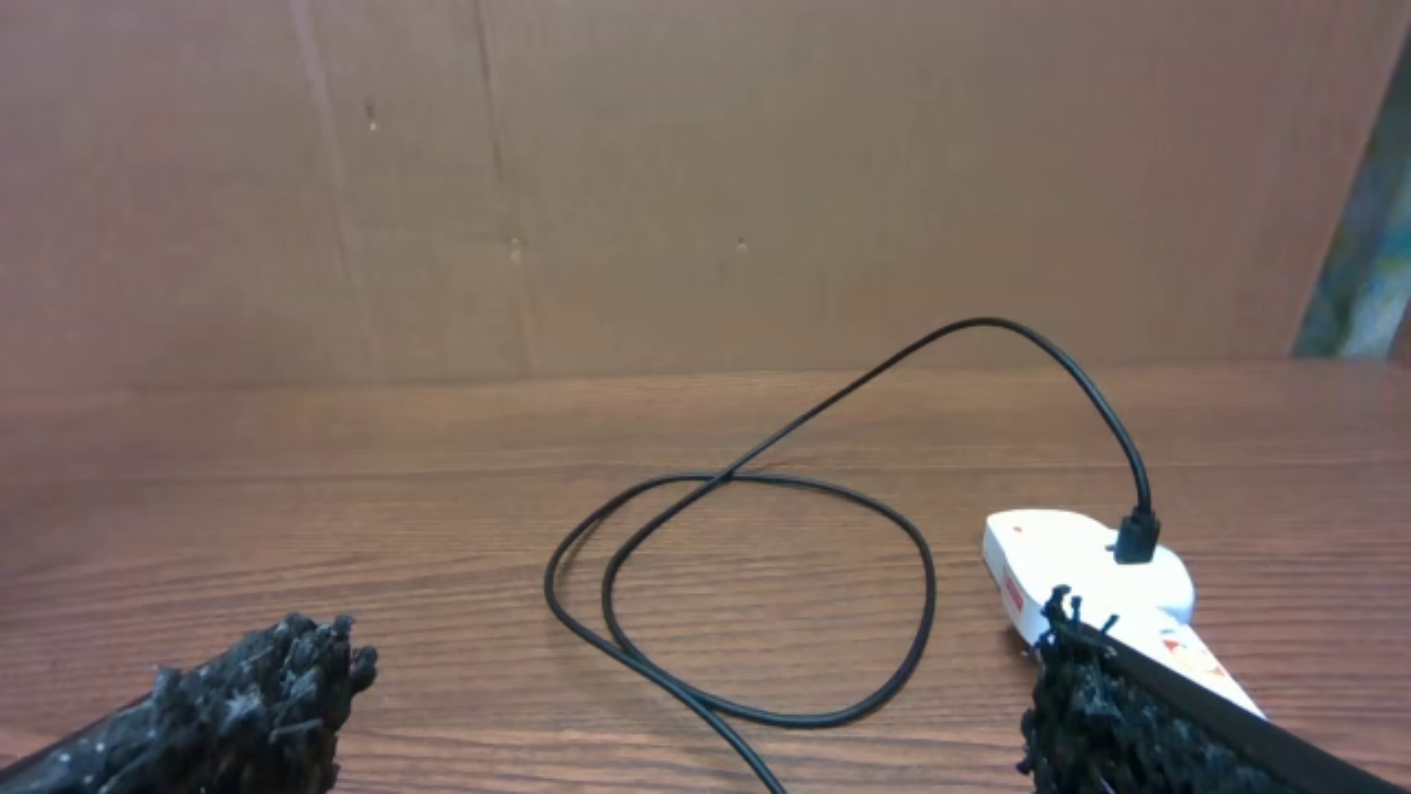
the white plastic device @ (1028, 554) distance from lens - 31.4cm
